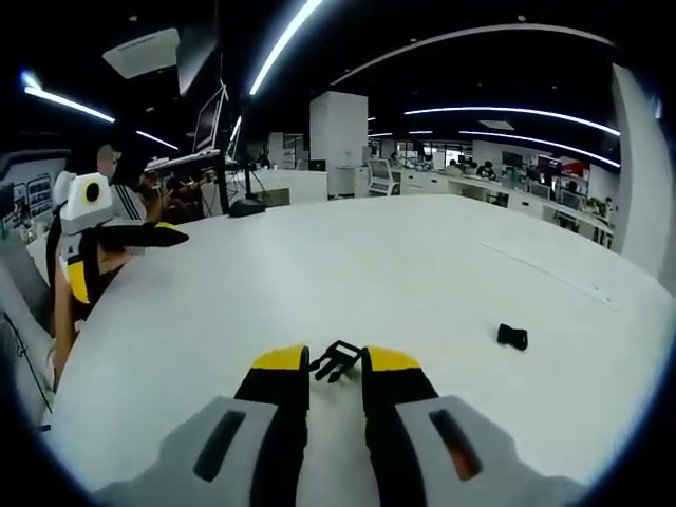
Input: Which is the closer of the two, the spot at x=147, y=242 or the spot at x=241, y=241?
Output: The spot at x=147, y=242.
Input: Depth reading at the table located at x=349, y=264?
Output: 25.8 centimeters.
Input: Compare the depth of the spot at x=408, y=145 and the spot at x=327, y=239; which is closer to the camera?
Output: The spot at x=327, y=239.
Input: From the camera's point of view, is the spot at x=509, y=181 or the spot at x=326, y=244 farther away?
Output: The spot at x=509, y=181.
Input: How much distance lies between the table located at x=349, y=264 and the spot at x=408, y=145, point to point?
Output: 578.4 centimeters.
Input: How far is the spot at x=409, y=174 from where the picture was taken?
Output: 284.3 centimeters.
